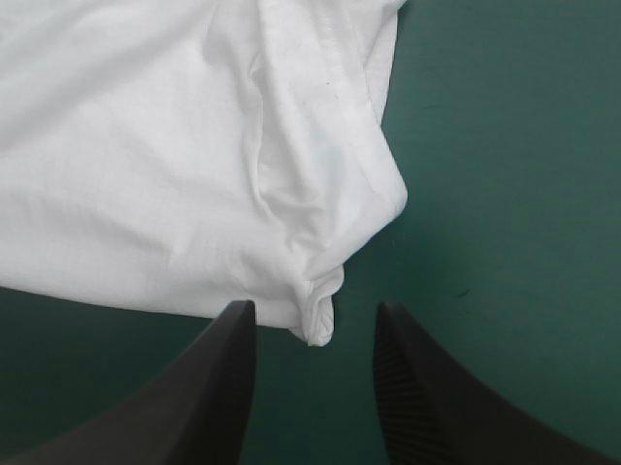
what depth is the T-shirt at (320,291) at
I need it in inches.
9.9 in
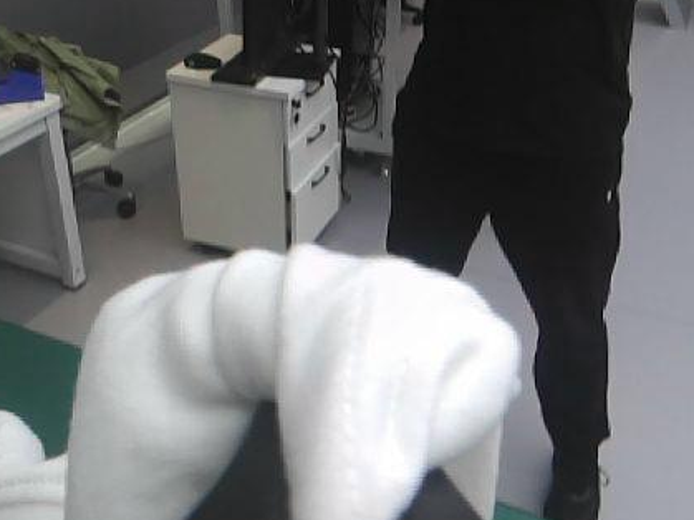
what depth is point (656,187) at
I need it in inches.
115.5 in
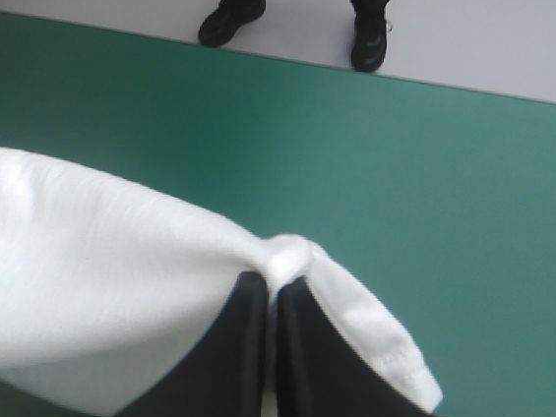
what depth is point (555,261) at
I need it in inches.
18.9 in
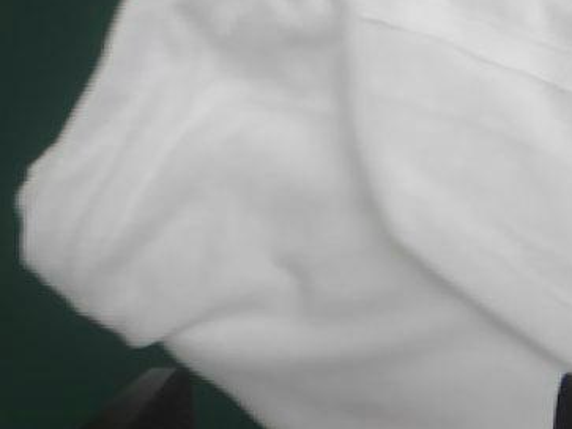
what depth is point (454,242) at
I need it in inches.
9.0 in
